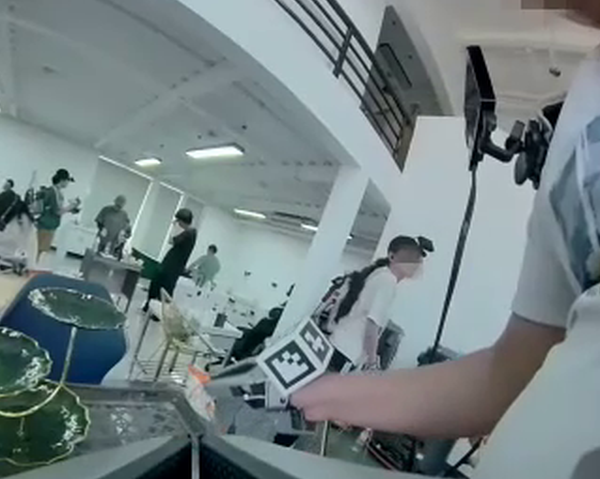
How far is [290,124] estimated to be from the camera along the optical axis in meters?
3.127

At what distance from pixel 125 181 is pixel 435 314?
483.0 centimetres

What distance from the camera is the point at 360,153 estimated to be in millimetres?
2942

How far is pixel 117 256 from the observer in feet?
11.167

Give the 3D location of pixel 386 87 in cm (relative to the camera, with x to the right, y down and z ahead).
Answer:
(113.8, -186.7, 360.7)

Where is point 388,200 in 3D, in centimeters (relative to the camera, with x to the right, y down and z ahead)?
(105.5, -47.5, 361.9)

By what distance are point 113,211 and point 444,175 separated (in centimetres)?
434.7

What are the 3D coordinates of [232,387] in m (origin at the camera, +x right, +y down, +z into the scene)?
(-0.087, 0.214, 0.369)

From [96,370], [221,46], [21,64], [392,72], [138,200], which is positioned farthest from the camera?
[392,72]

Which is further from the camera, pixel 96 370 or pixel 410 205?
pixel 410 205

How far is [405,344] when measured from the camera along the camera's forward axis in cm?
295.3

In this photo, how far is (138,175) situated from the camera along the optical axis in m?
4.341

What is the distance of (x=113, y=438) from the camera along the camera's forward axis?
394 millimetres

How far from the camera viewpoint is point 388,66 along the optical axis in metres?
5.633

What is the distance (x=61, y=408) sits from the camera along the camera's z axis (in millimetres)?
347

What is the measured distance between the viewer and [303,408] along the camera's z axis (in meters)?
0.358

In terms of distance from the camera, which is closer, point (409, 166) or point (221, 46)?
point (221, 46)

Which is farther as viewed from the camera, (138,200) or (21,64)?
(138,200)

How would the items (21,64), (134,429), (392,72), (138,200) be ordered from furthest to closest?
(392,72) > (138,200) > (21,64) > (134,429)

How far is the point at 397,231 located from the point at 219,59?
258.6cm

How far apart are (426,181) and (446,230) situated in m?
0.664

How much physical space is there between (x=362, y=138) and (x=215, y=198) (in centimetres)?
265.0

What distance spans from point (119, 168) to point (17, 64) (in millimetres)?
2303
